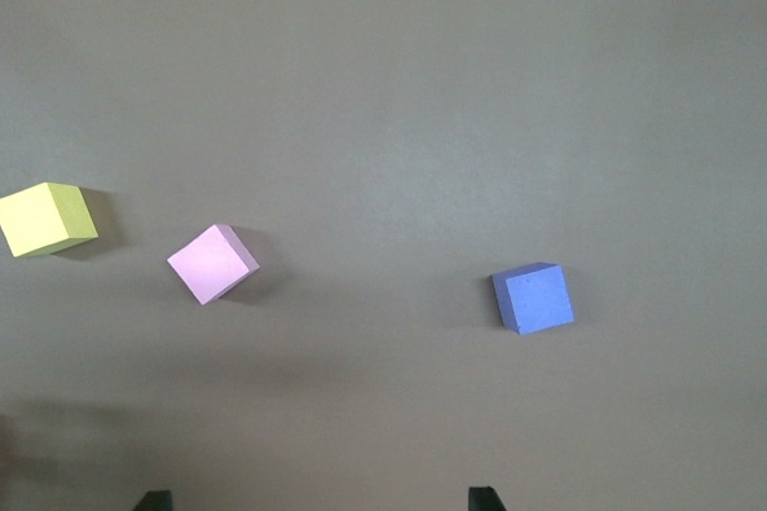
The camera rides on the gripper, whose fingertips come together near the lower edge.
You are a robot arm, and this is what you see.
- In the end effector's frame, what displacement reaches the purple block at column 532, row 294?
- right 7.7 in, then up 1.5 in, then forward 13.9 in
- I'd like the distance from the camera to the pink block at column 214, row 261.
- around 20.1 in
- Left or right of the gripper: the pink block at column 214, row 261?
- left
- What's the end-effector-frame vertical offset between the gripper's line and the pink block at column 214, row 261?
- up 2.8 in
